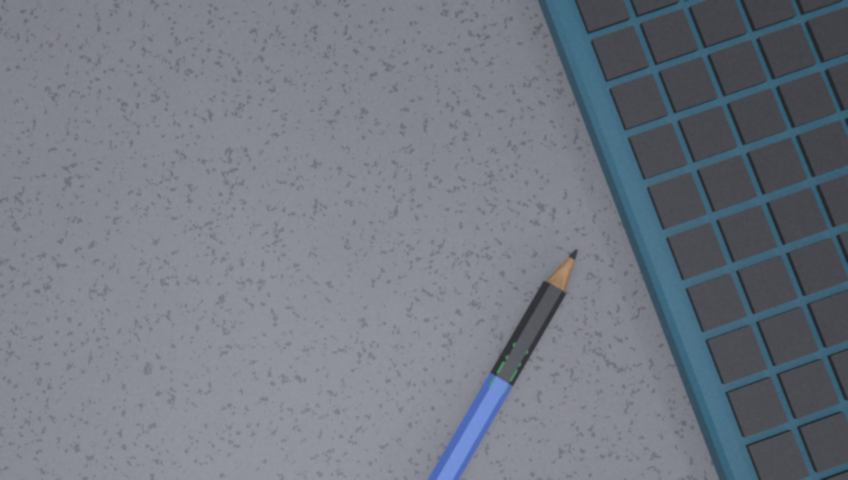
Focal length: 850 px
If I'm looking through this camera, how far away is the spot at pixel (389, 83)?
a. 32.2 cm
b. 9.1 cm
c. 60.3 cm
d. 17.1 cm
a
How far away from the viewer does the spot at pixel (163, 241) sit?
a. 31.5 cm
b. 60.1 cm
a
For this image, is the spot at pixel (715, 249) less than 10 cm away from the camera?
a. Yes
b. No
b
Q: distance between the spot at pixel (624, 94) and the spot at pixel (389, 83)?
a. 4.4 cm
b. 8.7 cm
b
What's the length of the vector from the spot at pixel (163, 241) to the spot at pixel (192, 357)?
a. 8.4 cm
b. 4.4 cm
b
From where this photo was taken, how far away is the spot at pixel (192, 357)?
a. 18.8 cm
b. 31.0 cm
b
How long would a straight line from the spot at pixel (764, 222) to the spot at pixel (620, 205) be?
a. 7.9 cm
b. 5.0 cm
b
